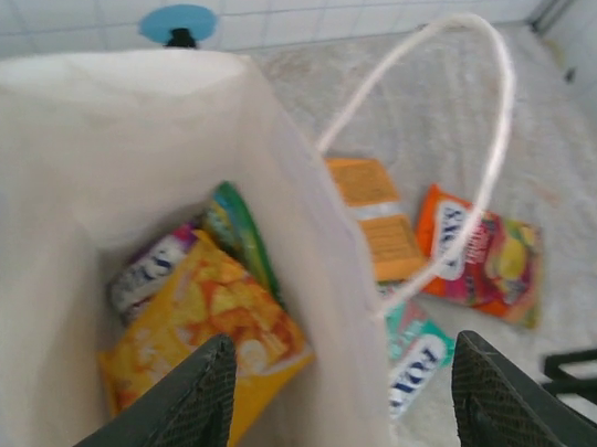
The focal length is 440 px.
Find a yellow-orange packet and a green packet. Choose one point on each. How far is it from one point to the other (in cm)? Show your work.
Yellow-orange packet: at (210, 297), depth ≈ 28.1 cm
Green packet: at (227, 221), depth ≈ 32.6 cm
Gap across the image ≈ 4.8 cm
Depth gap = 32.6 - 28.1 = 4.5 cm
Distance = √(gap across the image² + depth gap²) = √(4.8² + 4.5²) = 6.6 cm
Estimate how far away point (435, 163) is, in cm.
56.3
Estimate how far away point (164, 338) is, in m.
0.29
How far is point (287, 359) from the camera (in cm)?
25.8
